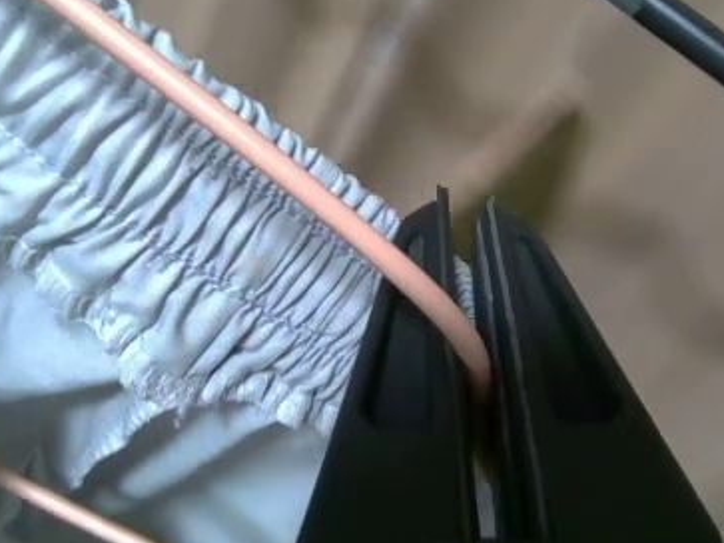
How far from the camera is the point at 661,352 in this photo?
2.488 feet

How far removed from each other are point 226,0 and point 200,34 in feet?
0.287

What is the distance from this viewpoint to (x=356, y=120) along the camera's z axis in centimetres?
78.2

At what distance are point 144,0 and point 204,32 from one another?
0.266 ft

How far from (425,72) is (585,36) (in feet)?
0.571

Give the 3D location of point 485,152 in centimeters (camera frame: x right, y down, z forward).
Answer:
(14.0, -13.4, 72.5)

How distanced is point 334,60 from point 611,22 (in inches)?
12.10

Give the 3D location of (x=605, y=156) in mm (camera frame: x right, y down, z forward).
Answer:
(260, -122, 672)

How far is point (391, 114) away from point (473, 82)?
0.112 meters

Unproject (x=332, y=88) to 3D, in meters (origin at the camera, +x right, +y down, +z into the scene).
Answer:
(-0.035, -0.217, 0.771)

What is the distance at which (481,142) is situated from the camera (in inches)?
28.24

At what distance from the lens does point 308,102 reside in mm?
783

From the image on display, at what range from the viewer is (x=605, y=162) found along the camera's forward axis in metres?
0.677

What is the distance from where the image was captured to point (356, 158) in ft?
2.666

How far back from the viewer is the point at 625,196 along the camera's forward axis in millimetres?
692

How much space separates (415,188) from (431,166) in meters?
0.040

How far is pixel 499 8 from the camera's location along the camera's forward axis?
0.625 metres

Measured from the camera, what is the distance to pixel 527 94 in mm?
663
